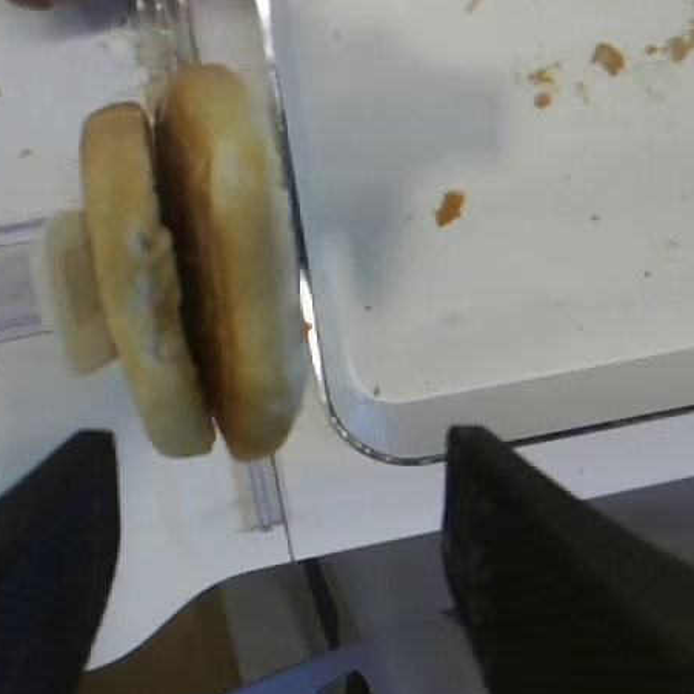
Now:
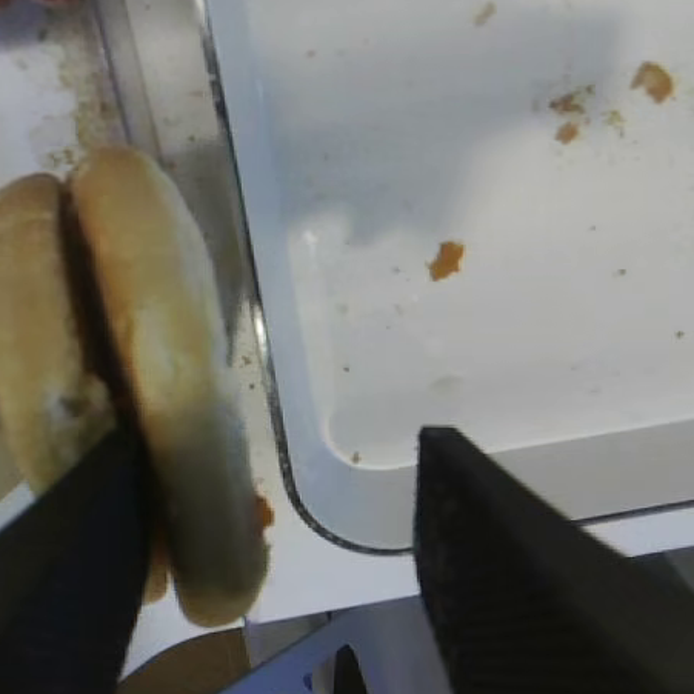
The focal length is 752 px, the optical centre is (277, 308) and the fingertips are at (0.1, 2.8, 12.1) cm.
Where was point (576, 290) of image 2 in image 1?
[557, 234]
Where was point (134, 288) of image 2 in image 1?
[215, 128]
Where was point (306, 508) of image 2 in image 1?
[338, 417]
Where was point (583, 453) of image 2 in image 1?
[575, 382]
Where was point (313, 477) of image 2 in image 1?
[342, 403]
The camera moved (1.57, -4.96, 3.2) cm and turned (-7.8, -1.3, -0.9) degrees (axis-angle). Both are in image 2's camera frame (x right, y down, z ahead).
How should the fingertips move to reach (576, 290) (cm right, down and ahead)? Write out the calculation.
In image 1: (557, 234)
Lens distortion: small
Corrected for the turn = (557, 234) rotated by (7.8, 1.3, 0.9) degrees = (585, 132)
Disparity in y = 132 − 290 = -158 px
Pixels from centre = 132 − 308 = -176 px
Depth = (focal length × move down − pixels from centre × move ahead) ÷ disparity = (752 × (-4.96) − (-176) × 3.2) ÷ (-158) = (-3729.92 − (-563.2)) ÷ (-158) = -3166.72 ÷ (-158) = 20.0 cm
Right of the camera = (x − centre x) × depth ÷ focal length = (576 − 277) × 20.0 ÷ 752 = 8.0 cm
Down from the camera = (y − centre y) × depth ÷ focal length = (290 − 308) × 20.0 ÷ 752 = -0.5 cm
Offset = (right, down, depth) − fingertips = (8.0, -0.5, 20.0) − (0.1, 2.8, 12.1) = (7.9, -3.3, 7.9) cm
Would the fingertips close on that exact spot? no
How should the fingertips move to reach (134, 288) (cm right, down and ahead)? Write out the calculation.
In image 1: (215, 128)
Lens distortion: small
Corrected for the turn = (215, 128) rotated by (7.8, 1.3, 0.9) degrees = (234, 15)
Disparity in y = 15 − 288 = -273 px
Pixels from centre = 15 − 308 = -293 px
Depth = (focal length × move down − pixels from centre × move ahead) ÷ disparity = (752 × (-4.96) − (-293) × 3.2) ÷ (-273) = (-3729.92 − (-937.6)) ÷ (-273) = -2792.32 ÷ (-273) = 10.2 cm
Right of the camera = (x − centre x) × depth ÷ focal length = (134 − 277) × 10.2 ÷ 752 = -1.9 cm
Down from the camera = (y − centre y) × depth ÷ focal length = (288 − 308) × 10.2 ÷ 752 = -0.3 cm
Offset = (right, down, depth) − fingertips = (-1.9, -0.3, 10.2) − (0.1, 2.8, 12.1) = (-2.0, -3.1, -1.9) cm
Would the fingertips close on that exact spot? no
